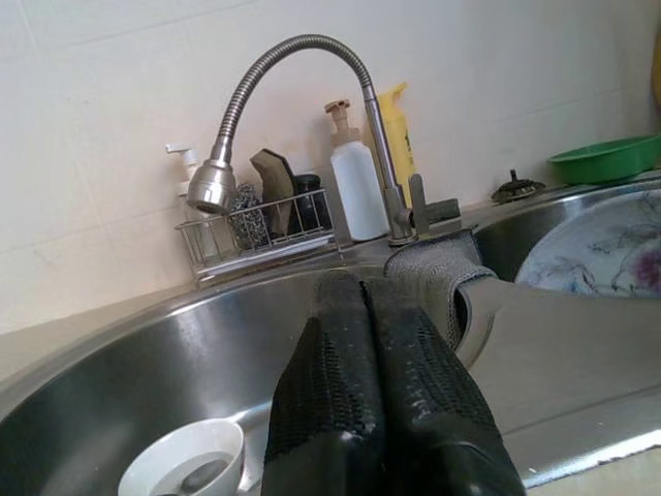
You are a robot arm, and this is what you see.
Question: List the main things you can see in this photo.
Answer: There is a metal sink with a flexible faucet, a wire caddy, pump bottles, a cloth, a bowl, a floral-patterned dish, a green basin and a black gripper.

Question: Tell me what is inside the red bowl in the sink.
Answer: The bowl in the sink is white, not red, and it looks like it has a metal spoon in it.

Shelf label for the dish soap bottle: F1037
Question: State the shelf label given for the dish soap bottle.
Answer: The shelf label for the dish soap bottle is F1037.

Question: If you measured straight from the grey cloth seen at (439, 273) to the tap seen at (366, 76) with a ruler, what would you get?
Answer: about 25.6 centimeters

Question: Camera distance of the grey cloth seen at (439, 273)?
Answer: about 37.4 centimeters

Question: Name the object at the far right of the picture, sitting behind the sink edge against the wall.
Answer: It is a green plastic basin.

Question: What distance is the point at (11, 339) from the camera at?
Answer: about 55.7 centimeters

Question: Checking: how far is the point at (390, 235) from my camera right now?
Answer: about 57.1 centimeters

